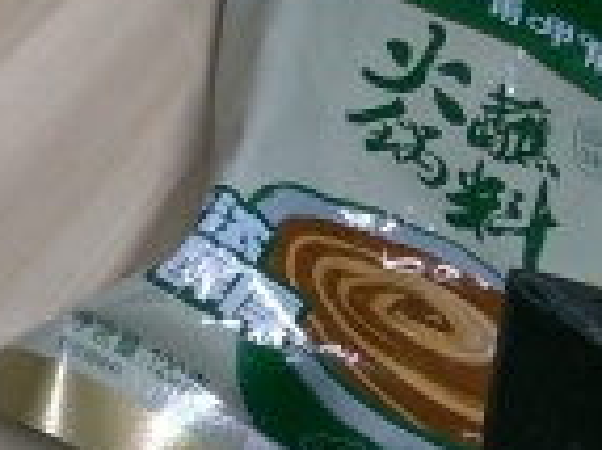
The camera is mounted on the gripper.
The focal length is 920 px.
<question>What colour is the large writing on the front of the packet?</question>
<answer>The large writing is dark green.</answer>
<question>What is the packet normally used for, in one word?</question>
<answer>Dipping</answer>
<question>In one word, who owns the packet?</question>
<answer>Unknown</answer>
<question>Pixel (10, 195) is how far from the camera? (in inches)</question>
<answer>7</answer>
